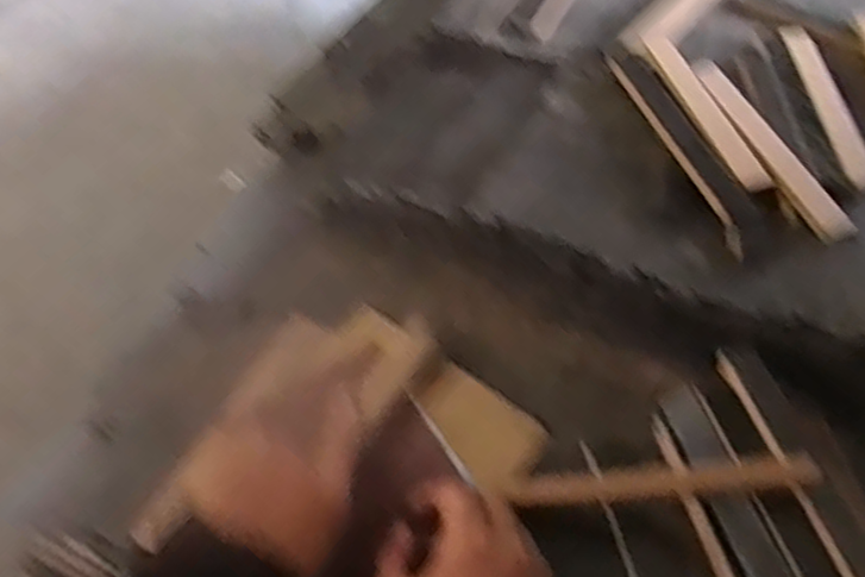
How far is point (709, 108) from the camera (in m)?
0.59
